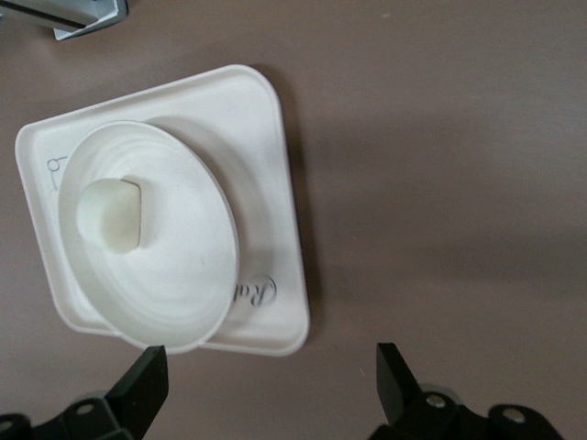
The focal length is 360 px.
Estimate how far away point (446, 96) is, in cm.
20.8
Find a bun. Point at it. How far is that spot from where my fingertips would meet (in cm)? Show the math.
Where the fingertips would meet: at (272, 350), depth ~ 16.4 cm
Bun: at (108, 214), depth ~ 30.3 cm
Ahead = object depth - fingertip depth = 30.3 - 16.4 = 13.9 cm
Right of the fingertips ~ -15.0 cm
Down from the fingertips ~ -6.6 cm
Distance = sqrt(ahead**2 + right**2 + down**2) = sqrt(13.9**2 + (-15.0)**2 + (-6.6)**2) = 21.5 cm
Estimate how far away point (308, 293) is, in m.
0.276
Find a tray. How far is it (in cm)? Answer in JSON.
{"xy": [265, 137], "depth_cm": 25.7}
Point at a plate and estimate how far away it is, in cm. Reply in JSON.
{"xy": [175, 275], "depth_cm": 32.1}
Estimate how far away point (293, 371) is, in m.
0.300
